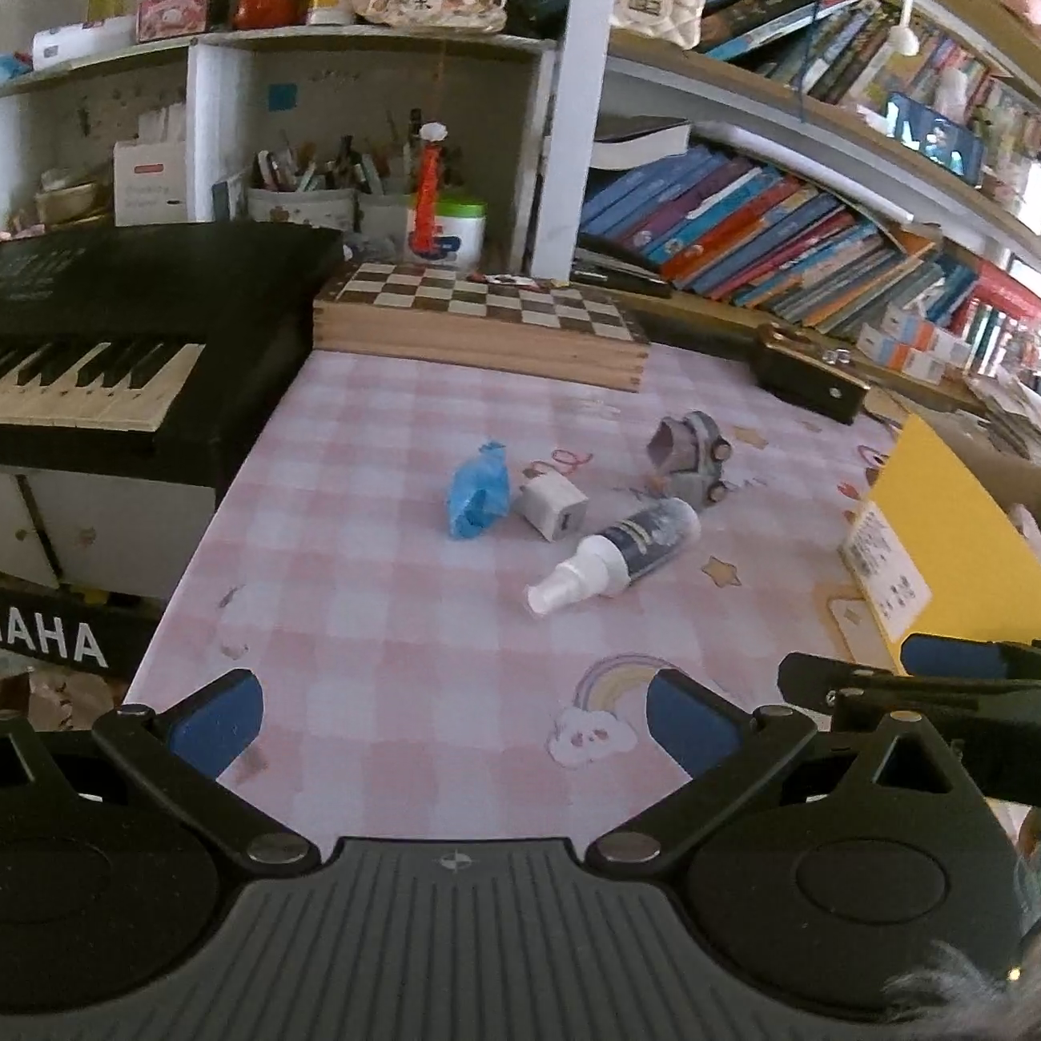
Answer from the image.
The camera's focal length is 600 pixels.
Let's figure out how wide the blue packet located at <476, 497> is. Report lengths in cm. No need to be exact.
3 cm
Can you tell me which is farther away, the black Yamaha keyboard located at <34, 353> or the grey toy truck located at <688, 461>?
the black Yamaha keyboard
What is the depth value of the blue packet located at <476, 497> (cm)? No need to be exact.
31 cm
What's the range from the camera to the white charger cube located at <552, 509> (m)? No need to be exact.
0.32 m
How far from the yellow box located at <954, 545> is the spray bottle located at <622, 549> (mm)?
197 mm
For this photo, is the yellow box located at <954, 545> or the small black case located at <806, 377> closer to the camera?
the yellow box
